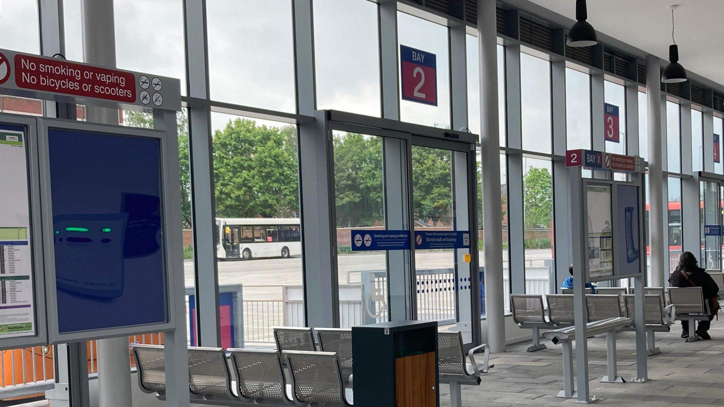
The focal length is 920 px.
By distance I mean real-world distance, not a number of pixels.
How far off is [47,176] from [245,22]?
580 centimetres

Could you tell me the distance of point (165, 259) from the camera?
3811 millimetres

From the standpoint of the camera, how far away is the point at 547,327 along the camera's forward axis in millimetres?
11175

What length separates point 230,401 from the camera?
20.9 feet

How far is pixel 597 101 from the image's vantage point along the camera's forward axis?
51.2 ft

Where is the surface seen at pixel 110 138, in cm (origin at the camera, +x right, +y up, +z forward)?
(-97, 25, 363)

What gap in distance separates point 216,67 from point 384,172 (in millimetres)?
2496

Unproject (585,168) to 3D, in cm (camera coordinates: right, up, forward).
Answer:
(185, 29, 757)

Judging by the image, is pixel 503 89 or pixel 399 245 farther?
pixel 503 89

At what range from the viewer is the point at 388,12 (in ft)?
35.3

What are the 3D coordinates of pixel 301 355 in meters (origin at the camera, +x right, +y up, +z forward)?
(-0.38, -0.96, 5.90)

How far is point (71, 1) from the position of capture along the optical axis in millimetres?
7364

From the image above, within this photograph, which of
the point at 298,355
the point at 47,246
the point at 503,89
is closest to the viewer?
the point at 47,246

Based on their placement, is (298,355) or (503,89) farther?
(503,89)

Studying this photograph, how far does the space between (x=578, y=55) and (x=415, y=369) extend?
33.6 feet

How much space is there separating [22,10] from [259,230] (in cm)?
301

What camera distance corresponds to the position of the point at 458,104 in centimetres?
1193

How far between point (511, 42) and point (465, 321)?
13.2ft

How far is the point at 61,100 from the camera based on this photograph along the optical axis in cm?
341

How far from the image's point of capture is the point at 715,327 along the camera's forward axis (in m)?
13.6

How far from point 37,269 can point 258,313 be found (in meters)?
5.67

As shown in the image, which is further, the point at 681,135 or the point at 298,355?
the point at 681,135

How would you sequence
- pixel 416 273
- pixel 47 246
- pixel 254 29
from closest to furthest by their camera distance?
pixel 47 246, pixel 254 29, pixel 416 273
